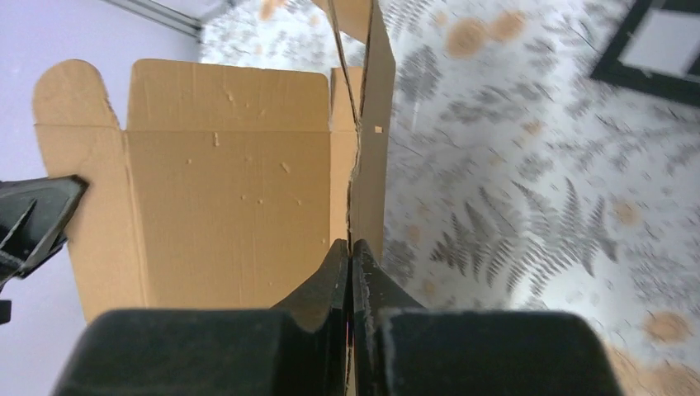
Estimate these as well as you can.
Where along the depth axis is the point at <423, 99>, counting from the camera in metres? Roughly is fine.
around 0.38m

What's the additional depth of the point at <136, 44> compared with the point at <594, 224> in metres? Roughly is fine.
around 0.47m

Pick the nearer of the point at <558, 94> and the point at <660, 87>.
the point at <660, 87>

For the log: distance between the point at <554, 280> and the point at <492, 181> in metres? Roughly is fine.
around 0.10m

distance from camera to the point at <554, 280> in metres? Roughly is fine.
around 0.29m

Taking depth into account, what's the distance between the point at <660, 87> and the point at <594, 224> in metres? Roughly is fine.
around 0.10m

What's the z-distance of the point at <492, 181> from the camera in metres? Roughly is fine.
around 0.33m

how far the point at <136, 44> from the point at <558, 94>
Use metres. Roughly is fine.
around 0.81m

